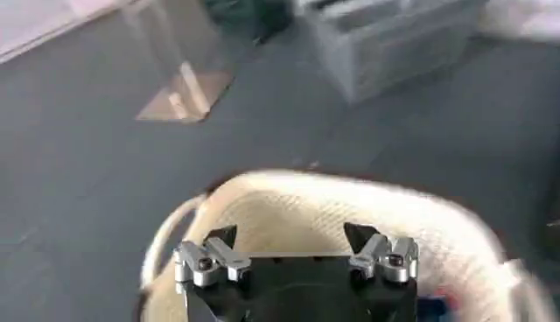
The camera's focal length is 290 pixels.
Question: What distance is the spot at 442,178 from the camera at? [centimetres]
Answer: Roughly 61.2 centimetres.

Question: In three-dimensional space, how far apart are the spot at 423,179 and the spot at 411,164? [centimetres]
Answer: Roughly 4.9 centimetres.

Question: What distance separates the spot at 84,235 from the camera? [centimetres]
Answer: 70.3 centimetres, roughly.

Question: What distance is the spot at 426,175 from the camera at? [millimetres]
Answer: I'd say 625 millimetres.

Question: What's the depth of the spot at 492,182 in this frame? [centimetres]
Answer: About 58.2 centimetres.

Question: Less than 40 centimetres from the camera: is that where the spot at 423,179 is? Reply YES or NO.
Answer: NO.

